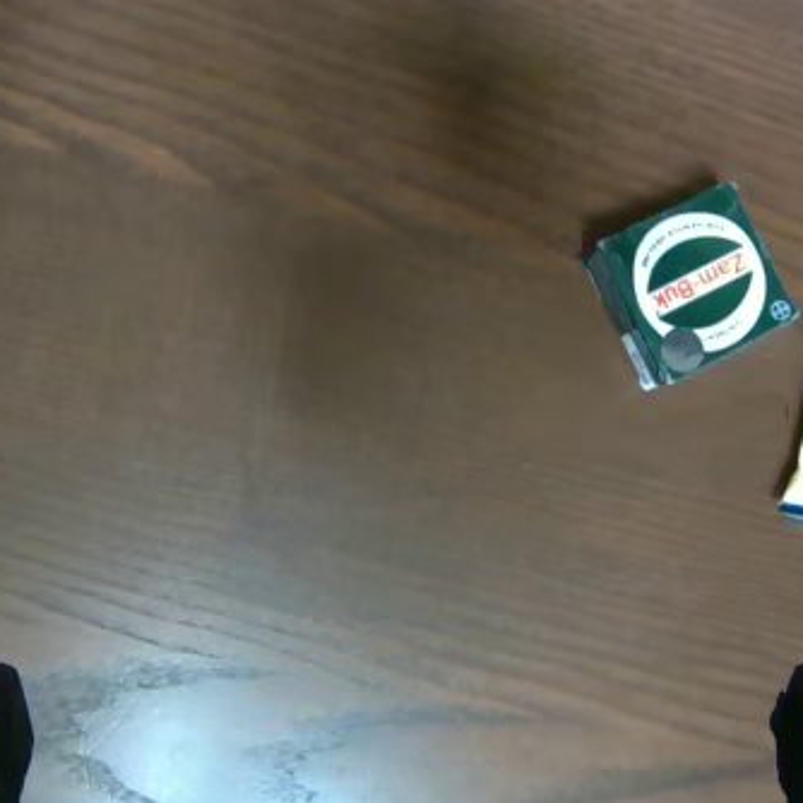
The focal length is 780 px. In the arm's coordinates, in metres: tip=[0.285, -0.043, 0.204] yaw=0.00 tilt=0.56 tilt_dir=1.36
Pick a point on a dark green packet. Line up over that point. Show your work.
Dark green packet: pixel (686, 277)
Going straight down, the gripper lands at: (321, 570)
Error right in the image ≈ 0.137 m
Error up in the image ≈ 0.115 m
Image right, in the arm's axes = (cos(yaw), sin(yaw)) = (cos(0.00), sin(0.00)) = (1.000, 0.000)
Image up, in the arm's axes = (-sin(yaw), cos(yaw)) = (0.000, 1.000)
Move = error right × image right + error up × image up = 0.137 × (1.000, 0.000) + 0.115 × (0.000, 1.000) = (0.137, 0.115) m
Target = tip + move = (0.285, -0.043) + (0.137, 0.115) = (0.422, 0.072) m
Distance to move = √(0.137² + 0.115²) = 0.179 m
Lined up to begin with (within 0.02 m)? 0.179 ≥ 0.02, so no
